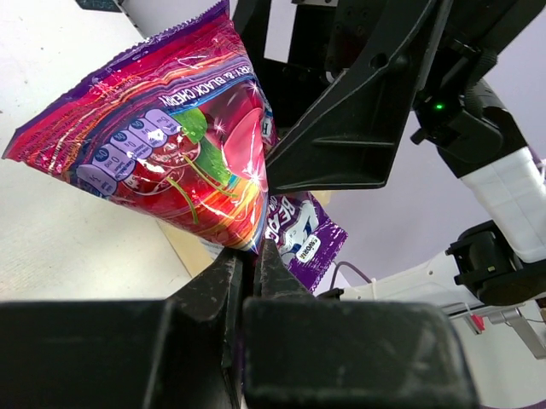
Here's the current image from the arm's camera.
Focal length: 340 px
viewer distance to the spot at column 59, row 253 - 0.414 meters.
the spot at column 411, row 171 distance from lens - 0.714 meters.
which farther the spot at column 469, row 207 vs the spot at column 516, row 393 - The spot at column 516, row 393.
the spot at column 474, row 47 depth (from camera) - 0.227 meters.
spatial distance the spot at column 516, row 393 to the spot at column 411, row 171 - 1.994 meters.
